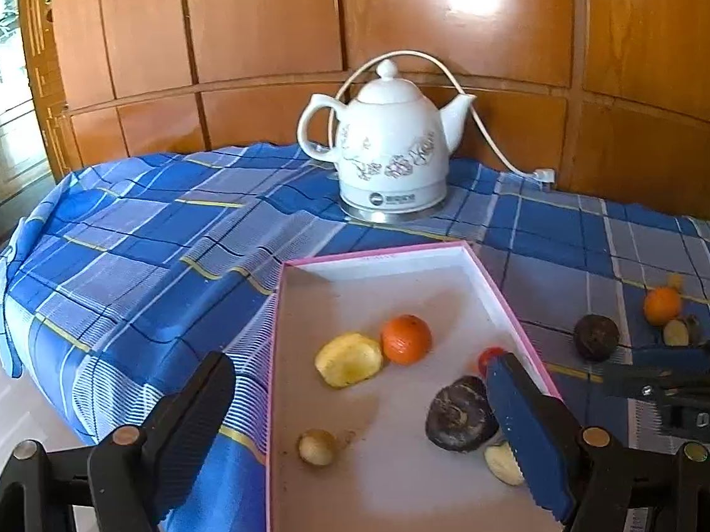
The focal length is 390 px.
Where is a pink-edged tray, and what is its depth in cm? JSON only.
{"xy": [402, 516], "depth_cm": 18.9}
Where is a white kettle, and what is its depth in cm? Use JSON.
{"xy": [395, 143], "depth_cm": 44.0}
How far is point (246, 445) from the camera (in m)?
0.23
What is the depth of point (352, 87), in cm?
63.1
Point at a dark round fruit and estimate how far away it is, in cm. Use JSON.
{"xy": [597, 335], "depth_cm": 27.1}
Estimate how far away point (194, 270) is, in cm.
41.3
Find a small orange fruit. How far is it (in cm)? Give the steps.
Location: (406, 338)
Opposite edges: (381, 342), (431, 336)
Size in pixels = √((431 − 381)² + (342 − 336)²) = 50 px
Real size ≈ 3.8 cm
Depth = focal length × real size ÷ size in pixels = 390 × 3.8 ÷ 50 = 29.6 cm
